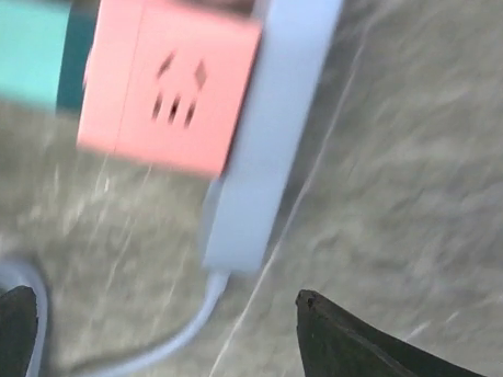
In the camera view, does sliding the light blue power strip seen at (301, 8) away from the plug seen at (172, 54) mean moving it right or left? right
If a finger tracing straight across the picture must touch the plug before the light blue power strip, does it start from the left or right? left
